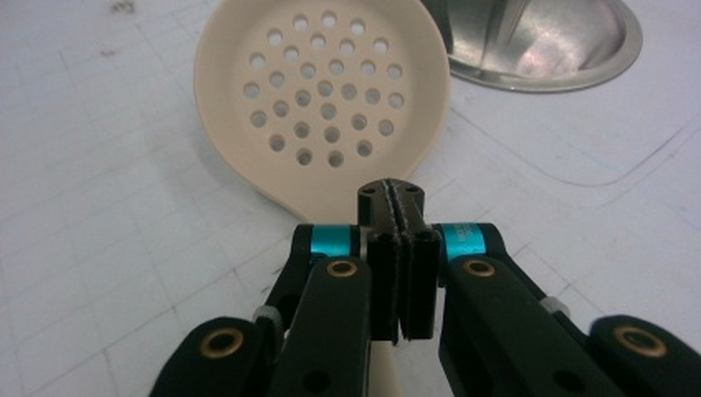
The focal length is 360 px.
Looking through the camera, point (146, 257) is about 5.4 inches away.
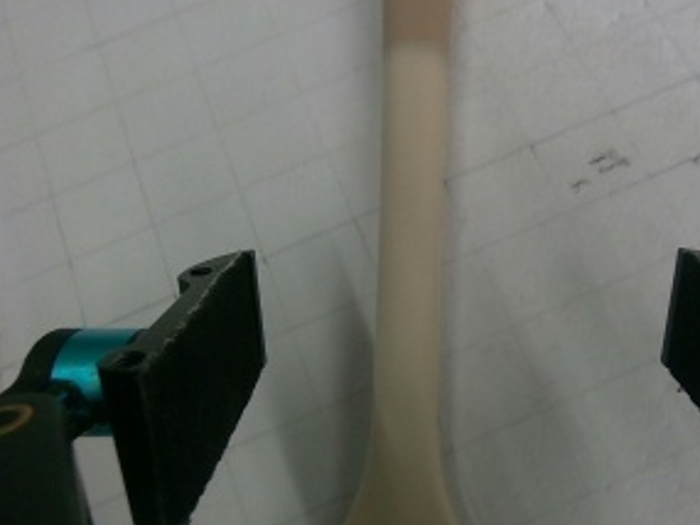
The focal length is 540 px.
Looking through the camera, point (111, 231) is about 5.6 inches away.
